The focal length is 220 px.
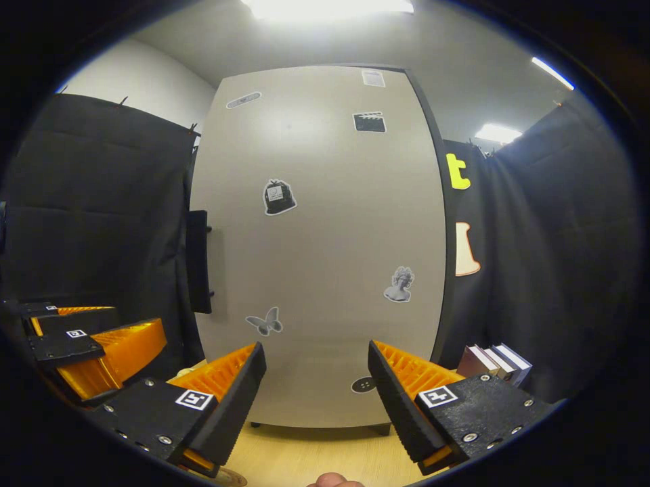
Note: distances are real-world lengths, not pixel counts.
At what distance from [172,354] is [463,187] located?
174.0 cm

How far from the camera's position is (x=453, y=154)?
1.057m

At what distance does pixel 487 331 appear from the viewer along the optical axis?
74.0 centimetres

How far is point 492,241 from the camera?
0.852m

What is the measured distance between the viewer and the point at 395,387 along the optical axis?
0.084 metres

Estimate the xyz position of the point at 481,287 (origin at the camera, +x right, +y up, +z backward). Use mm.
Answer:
(735, -228, -806)

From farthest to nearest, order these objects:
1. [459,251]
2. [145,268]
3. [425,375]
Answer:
[459,251]
[145,268]
[425,375]

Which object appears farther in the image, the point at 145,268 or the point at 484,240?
the point at 484,240

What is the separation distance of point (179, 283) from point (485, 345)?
4.885ft

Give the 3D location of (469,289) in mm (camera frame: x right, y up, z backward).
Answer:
(664, -230, -813)

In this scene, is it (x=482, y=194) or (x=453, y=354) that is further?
(x=482, y=194)

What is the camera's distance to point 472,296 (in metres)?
0.802

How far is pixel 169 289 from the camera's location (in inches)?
29.95

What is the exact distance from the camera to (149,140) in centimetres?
70.4

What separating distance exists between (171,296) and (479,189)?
1.676 m

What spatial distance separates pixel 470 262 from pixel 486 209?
1.198 feet

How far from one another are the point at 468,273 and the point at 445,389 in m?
0.985

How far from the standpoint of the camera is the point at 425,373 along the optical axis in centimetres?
8.8

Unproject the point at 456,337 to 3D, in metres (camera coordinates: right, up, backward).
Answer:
(0.602, -0.474, -0.768)

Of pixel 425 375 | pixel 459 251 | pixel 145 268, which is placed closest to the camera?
pixel 425 375

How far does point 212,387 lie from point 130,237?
94.3 cm

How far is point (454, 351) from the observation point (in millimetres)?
753
